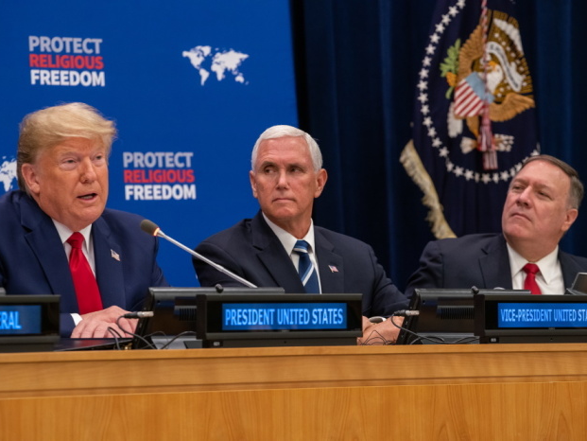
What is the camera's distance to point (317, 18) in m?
9.27

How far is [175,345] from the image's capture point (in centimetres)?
441

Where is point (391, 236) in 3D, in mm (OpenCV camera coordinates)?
(508, 81, 9563)

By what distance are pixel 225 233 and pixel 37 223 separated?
0.93 meters

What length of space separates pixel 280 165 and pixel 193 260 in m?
0.54

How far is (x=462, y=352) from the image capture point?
4.23 metres

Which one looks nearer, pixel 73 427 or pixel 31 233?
pixel 73 427

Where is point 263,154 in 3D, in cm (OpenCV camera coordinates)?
(-12, -26, 739)

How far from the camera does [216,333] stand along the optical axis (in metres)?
4.01

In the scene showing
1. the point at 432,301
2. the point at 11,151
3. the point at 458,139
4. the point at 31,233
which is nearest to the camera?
the point at 432,301

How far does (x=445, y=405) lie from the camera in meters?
4.13

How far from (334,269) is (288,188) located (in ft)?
1.20

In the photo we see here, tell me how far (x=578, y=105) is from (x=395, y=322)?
5.29 m

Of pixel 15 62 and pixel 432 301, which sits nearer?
pixel 432 301

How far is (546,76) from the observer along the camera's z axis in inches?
399

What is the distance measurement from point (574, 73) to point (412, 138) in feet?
4.26

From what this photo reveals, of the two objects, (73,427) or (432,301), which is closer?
(73,427)

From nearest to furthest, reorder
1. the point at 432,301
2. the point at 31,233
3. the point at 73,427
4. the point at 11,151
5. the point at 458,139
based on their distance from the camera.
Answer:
the point at 73,427 < the point at 432,301 < the point at 31,233 < the point at 11,151 < the point at 458,139

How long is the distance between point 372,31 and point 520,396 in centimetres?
553

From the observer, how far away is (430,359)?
4.16m

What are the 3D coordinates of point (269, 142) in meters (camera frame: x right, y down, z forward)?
(-0.09, -0.31, 7.38)

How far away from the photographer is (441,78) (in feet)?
31.8

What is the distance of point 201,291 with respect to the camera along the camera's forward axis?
434cm
